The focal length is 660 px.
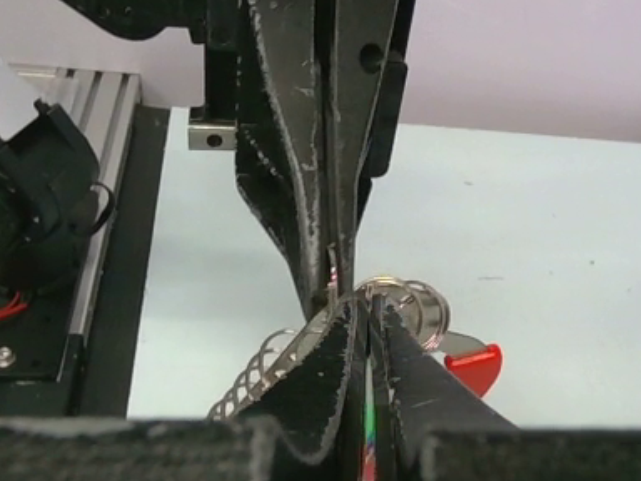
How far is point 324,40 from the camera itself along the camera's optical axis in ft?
0.691

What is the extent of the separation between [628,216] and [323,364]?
697 millimetres

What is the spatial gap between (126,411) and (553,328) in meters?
0.368

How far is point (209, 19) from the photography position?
0.221 meters

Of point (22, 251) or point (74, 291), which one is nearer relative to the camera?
point (22, 251)

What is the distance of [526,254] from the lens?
0.643 metres

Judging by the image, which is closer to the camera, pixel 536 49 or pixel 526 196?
pixel 526 196

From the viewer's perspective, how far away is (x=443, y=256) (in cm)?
62.7

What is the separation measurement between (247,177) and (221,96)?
0.032 meters

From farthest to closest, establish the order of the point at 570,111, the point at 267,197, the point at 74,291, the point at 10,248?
the point at 570,111 > the point at 74,291 > the point at 10,248 > the point at 267,197

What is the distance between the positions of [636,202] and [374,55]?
617mm

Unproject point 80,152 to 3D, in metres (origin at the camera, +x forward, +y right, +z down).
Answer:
(0.486, -0.172, -0.064)

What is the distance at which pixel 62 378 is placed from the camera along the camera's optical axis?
0.485m

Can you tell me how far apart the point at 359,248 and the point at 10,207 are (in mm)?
300

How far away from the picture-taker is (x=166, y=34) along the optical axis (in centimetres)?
73.1

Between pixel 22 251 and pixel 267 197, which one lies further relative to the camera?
pixel 22 251

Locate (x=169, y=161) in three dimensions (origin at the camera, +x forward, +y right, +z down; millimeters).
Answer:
(677, -152, -81)

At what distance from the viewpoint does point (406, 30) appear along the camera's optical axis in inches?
8.99

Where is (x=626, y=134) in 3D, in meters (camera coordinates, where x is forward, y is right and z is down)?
(0.868, 0.424, -0.147)

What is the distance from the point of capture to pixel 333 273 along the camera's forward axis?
200mm

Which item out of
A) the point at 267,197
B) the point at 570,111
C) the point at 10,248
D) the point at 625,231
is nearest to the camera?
the point at 267,197

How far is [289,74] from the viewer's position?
0.667ft

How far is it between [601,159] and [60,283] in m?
0.614
